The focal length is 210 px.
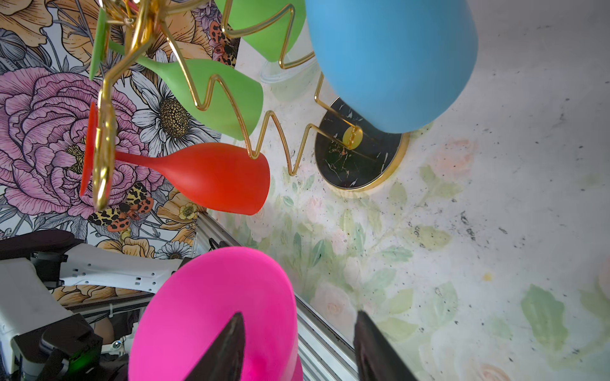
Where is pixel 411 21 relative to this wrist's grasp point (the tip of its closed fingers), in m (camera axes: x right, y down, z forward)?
(0.052, -0.127, 0.003)

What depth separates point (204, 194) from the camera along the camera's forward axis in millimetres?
237

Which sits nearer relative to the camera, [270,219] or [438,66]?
[438,66]

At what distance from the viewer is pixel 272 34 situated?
9.54 inches

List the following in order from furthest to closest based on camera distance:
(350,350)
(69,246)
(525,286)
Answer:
1. (69,246)
2. (350,350)
3. (525,286)

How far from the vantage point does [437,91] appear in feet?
0.417

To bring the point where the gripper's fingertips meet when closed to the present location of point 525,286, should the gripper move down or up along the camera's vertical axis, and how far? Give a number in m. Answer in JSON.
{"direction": "down", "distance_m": 0.026}

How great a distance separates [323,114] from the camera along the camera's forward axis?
1.332ft

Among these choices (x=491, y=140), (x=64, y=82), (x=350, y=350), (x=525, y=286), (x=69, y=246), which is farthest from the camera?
(x=64, y=82)

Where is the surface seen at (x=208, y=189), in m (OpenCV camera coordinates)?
(-0.099, -0.012, 0.234)

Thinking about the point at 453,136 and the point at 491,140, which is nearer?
the point at 491,140

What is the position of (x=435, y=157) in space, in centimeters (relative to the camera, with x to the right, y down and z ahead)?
(17.3, -5.2, 27.0)

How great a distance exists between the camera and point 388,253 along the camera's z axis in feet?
0.990

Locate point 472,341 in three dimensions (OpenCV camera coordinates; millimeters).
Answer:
(189, 142, 232)

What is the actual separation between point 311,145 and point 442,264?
280 millimetres

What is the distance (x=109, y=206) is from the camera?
23.99 inches

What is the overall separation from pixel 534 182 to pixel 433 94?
176mm

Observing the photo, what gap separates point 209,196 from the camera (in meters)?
0.239

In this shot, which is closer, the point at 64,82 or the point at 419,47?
the point at 419,47

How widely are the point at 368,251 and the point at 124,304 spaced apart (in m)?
0.786

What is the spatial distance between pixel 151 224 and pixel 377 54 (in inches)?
31.30

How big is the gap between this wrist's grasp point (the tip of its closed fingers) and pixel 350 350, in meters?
0.302

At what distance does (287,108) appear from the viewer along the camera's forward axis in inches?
18.91

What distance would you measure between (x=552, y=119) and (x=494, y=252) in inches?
5.17

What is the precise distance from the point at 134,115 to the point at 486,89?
76.3 centimetres

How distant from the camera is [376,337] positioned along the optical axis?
2.98 inches

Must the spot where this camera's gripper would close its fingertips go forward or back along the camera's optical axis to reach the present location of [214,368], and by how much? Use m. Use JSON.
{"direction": "back", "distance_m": 0.030}
